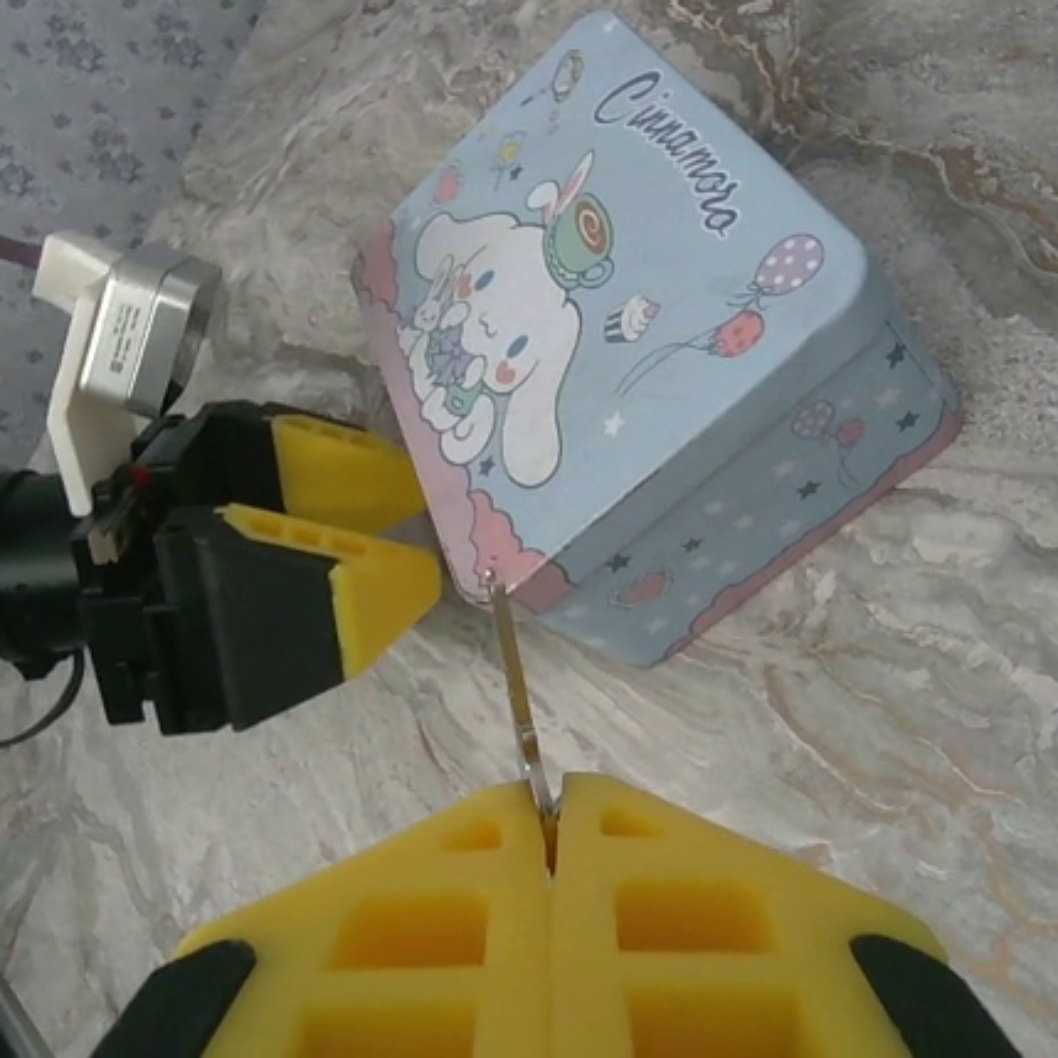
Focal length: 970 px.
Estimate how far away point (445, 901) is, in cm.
7.2
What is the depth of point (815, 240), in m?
0.220
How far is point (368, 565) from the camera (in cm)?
26.4
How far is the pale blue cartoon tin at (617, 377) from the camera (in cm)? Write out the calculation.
Actual size: about 12.8 cm
Edges: (444, 551), (803, 192)
Apparent size = sqrt((803 - 444)^2 + (551 - 192)^2) = 508 px
Depth = focal length * actual size / apparent size = 970 * 12.8 / 508 = 24.4 cm
